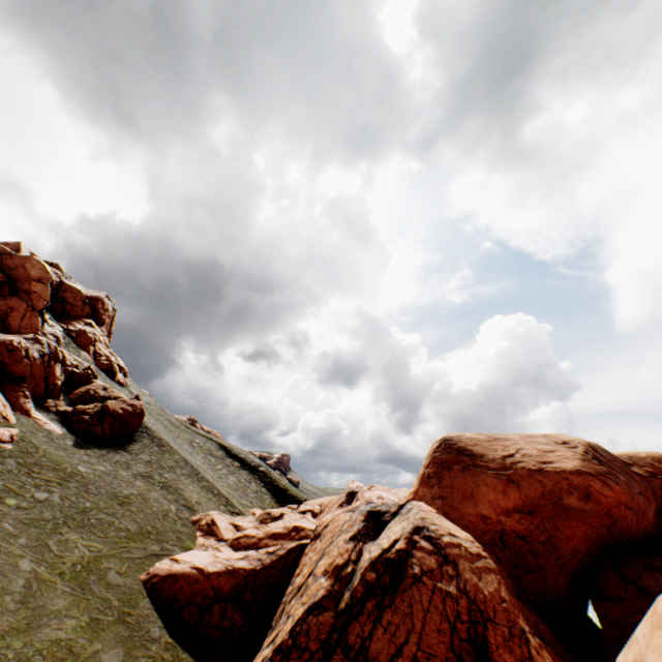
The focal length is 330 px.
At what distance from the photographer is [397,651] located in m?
12.9

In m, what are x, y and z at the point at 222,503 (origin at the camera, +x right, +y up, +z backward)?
(-11.06, -17.63, -33.88)

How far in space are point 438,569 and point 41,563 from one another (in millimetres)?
19449

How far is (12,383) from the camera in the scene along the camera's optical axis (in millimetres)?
28562

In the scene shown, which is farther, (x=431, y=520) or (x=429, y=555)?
(x=431, y=520)

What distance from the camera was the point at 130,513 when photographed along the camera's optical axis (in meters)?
24.2

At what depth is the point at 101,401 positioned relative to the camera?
3778 centimetres

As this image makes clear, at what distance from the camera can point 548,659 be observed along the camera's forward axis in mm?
11977

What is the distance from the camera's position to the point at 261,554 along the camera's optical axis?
21609 millimetres

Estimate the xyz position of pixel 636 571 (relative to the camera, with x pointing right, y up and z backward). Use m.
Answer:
(13.37, -10.52, -14.48)

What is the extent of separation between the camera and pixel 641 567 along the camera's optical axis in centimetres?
1438

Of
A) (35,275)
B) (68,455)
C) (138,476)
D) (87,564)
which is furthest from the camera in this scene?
(35,275)

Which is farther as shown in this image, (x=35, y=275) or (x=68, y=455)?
(x=35, y=275)

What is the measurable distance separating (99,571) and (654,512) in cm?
3166

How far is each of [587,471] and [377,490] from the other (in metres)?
12.3

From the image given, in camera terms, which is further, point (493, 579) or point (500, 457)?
point (500, 457)

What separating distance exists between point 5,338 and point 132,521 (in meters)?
19.8

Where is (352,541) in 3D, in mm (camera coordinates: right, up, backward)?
(1104, -10960, -17234)

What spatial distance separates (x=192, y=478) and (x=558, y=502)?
32324mm

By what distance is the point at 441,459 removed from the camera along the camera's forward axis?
2056 cm

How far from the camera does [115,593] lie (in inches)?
690

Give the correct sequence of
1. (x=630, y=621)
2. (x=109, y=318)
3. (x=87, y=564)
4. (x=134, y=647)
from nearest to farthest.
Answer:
(x=630, y=621)
(x=134, y=647)
(x=87, y=564)
(x=109, y=318)

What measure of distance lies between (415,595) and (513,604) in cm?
400
